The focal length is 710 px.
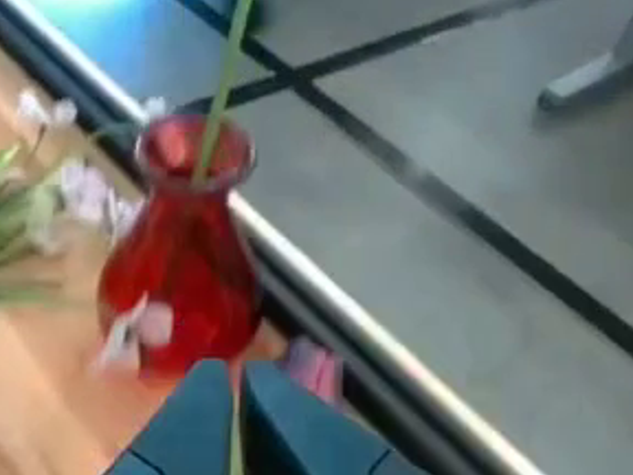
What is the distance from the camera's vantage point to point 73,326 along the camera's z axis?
297mm

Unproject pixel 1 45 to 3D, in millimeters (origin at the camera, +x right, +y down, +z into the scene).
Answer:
(-199, -123, 431)

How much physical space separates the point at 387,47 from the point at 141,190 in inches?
75.87

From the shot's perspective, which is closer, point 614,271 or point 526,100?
point 614,271

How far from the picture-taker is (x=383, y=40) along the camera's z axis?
2.218 meters

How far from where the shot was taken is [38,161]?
1.205ft

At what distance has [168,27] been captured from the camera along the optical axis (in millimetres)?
2080

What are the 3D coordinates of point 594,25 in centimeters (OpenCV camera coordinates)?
(85.9, -66.9, 249.8)

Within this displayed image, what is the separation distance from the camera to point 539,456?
4.297ft

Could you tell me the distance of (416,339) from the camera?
143.6cm

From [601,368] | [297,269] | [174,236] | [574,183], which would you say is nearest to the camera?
[174,236]

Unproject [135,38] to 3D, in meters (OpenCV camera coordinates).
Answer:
(-0.518, -0.568, 2.006)

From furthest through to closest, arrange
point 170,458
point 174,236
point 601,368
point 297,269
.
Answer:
1. point 601,368
2. point 297,269
3. point 174,236
4. point 170,458

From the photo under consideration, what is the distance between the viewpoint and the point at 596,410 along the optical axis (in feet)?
4.610

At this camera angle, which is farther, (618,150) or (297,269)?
(618,150)

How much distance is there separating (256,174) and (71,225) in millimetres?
1378

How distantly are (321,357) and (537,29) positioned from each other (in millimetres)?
2349

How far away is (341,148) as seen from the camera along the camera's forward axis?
71.46 inches

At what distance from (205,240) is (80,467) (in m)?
0.098

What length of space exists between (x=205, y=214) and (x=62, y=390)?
10.0cm

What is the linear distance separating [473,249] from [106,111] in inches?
52.92

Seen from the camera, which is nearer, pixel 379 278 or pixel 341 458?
pixel 341 458

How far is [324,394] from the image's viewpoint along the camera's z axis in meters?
0.265
